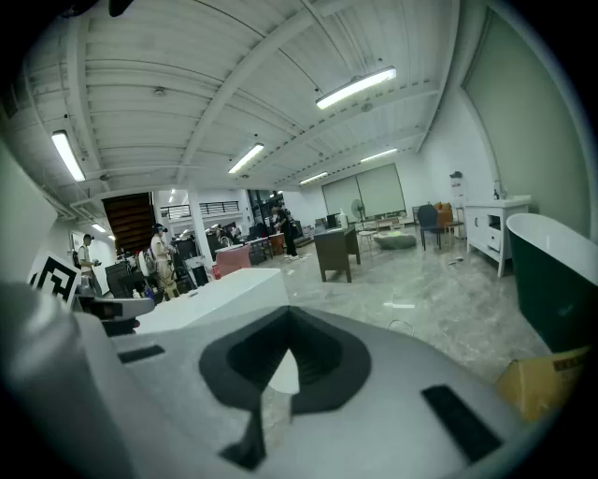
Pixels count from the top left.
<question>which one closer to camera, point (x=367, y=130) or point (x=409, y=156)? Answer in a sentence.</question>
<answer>Between point (x=367, y=130) and point (x=409, y=156), the one more in the foreground is point (x=367, y=130).</answer>
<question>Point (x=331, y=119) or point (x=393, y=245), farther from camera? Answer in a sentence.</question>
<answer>Between point (x=331, y=119) and point (x=393, y=245), the more distant from the lens is point (x=393, y=245).</answer>
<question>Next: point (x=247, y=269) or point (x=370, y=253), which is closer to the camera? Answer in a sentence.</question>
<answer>For point (x=247, y=269) versus point (x=370, y=253), closer to the camera is point (x=247, y=269).</answer>
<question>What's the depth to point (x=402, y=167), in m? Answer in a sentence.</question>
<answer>The camera depth at point (x=402, y=167) is 4.16 m.</answer>
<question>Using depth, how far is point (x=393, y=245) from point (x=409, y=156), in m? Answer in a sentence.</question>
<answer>The distance from point (x=393, y=245) to point (x=409, y=156) is 4.02 m.</answer>
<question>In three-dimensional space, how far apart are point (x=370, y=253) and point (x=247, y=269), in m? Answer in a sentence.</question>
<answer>The real-world distance between point (x=370, y=253) and point (x=247, y=269) is approximately 2.66 m.</answer>
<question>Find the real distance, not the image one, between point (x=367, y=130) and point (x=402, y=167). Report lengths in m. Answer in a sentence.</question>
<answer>The real-world distance between point (x=367, y=130) and point (x=402, y=167) is approximately 2.49 m.</answer>
